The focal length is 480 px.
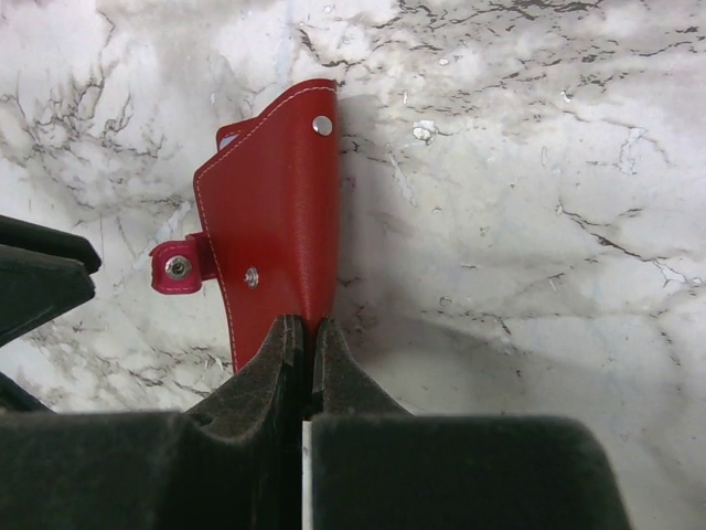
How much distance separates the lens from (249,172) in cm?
17.0

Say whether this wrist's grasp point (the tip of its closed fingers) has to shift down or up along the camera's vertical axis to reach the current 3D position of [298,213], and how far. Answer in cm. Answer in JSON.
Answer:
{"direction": "up", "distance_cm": 3.6}

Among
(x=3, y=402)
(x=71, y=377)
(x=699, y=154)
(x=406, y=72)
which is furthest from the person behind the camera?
(x=3, y=402)

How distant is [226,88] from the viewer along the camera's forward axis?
198 millimetres

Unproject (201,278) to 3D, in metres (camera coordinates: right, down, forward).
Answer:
(-0.062, 0.006, 0.192)

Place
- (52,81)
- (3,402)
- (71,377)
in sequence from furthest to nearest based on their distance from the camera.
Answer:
(3,402)
(71,377)
(52,81)

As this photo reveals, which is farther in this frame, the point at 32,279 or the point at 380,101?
the point at 380,101

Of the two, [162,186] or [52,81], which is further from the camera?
[52,81]

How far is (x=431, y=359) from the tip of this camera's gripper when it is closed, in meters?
0.05

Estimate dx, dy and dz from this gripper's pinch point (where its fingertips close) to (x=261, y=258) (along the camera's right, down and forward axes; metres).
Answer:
(-0.020, -0.022, 0.020)

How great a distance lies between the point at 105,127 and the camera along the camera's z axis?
24.6 centimetres

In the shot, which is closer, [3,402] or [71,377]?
[71,377]

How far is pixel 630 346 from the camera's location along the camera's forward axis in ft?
0.45

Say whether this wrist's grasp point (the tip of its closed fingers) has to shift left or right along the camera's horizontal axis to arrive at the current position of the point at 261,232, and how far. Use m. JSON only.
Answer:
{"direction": "left", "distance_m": 0.020}

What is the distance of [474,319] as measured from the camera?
15.8cm

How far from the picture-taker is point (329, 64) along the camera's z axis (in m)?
0.17

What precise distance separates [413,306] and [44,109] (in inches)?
9.98

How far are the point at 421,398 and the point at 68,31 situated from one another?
0.857 ft

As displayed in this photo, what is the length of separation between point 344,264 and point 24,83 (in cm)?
24.9

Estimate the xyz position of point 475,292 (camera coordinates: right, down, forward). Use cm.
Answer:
(3.9, 0.9, 15.6)

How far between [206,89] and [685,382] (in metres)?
0.20

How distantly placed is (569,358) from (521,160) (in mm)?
60

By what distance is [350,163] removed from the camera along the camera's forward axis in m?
0.17

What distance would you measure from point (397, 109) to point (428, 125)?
12 millimetres

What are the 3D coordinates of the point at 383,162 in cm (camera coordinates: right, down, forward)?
(1.0, -3.5, 16.6)

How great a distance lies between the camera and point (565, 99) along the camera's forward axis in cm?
13.5

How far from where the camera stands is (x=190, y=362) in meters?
0.24
